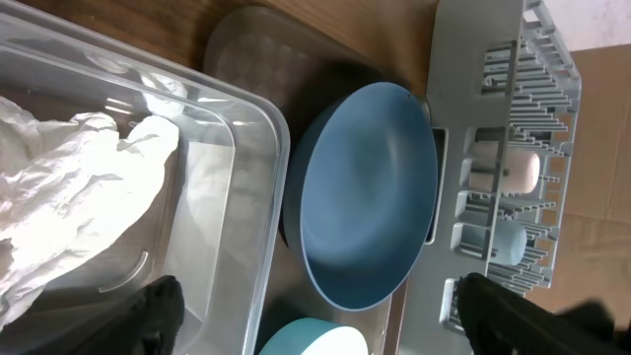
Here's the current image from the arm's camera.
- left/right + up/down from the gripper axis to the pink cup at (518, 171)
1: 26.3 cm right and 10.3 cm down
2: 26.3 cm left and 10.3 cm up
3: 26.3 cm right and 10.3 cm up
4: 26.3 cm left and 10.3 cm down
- 1
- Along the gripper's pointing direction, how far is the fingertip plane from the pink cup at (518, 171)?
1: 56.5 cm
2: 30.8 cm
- 2
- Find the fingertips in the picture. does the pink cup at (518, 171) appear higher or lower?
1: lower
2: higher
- 2
